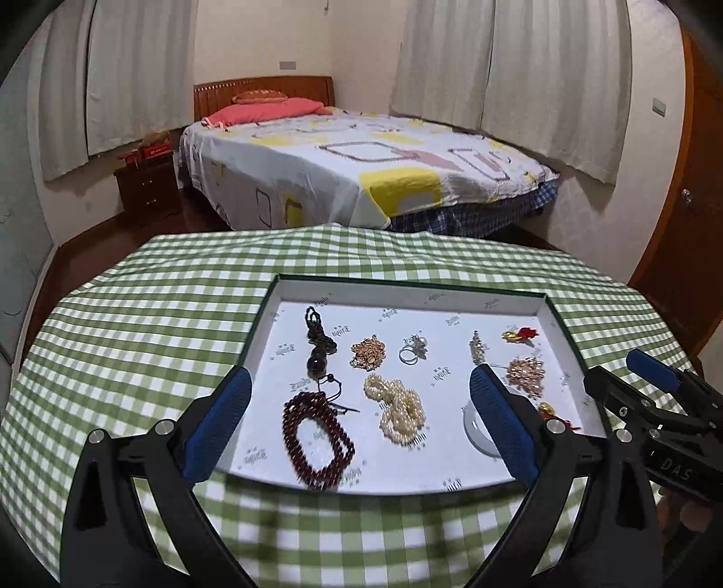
- Which of point (x=496, y=111) or point (x=344, y=84) is the shorter distance from the camera?
- Point (x=496, y=111)
- Which one is deeper in the image, point (x=359, y=508) or point (x=185, y=168)?
- Point (x=185, y=168)
- Point (x=428, y=434) and point (x=168, y=273): which is further from the camera?
- Point (x=168, y=273)
